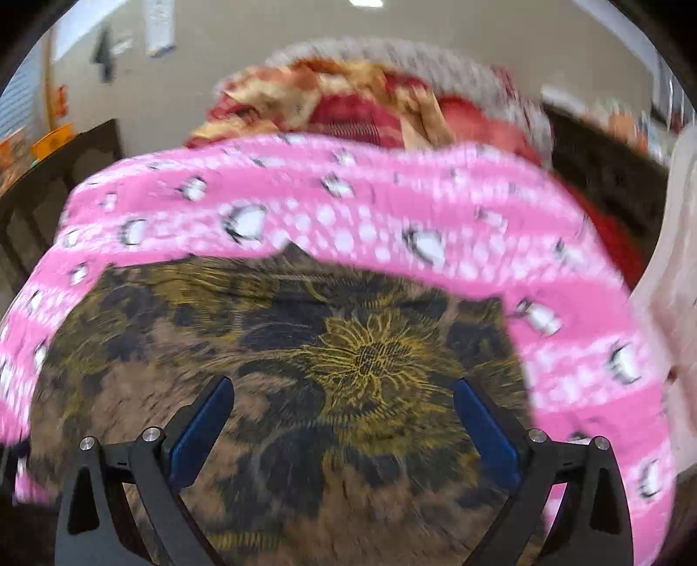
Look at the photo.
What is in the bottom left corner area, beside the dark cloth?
A black gripper finger with a blue pad

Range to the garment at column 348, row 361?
Close to 7.1 inches.

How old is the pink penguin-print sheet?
The photo can't show how old the sheet is.

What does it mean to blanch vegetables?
Boil briefly, then cool in ice water

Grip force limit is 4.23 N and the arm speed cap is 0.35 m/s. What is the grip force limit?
4.23 N

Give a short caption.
Gripper over dark floral cloth on a bed

